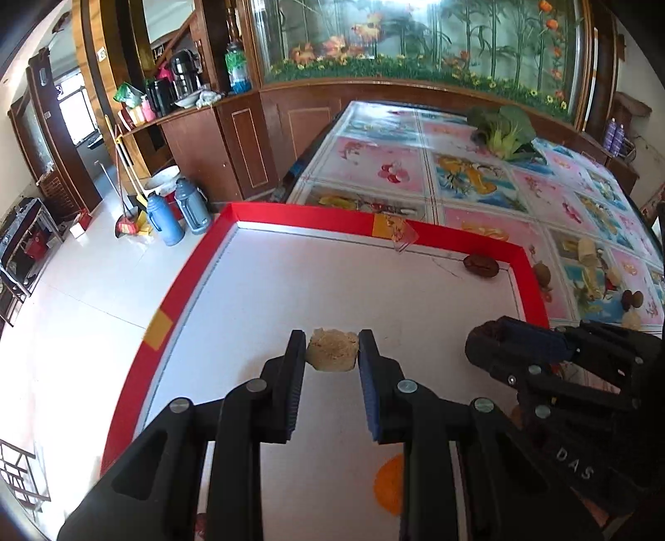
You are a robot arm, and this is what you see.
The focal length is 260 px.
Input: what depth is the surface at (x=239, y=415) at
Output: Maybe 6.4 cm.
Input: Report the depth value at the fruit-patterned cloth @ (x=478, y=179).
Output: Roughly 28.7 cm from the viewpoint.
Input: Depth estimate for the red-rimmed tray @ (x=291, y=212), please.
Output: I'd say 20.6 cm.
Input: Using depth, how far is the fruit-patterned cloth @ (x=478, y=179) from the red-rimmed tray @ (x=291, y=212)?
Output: Roughly 25.9 cm in a straight line.
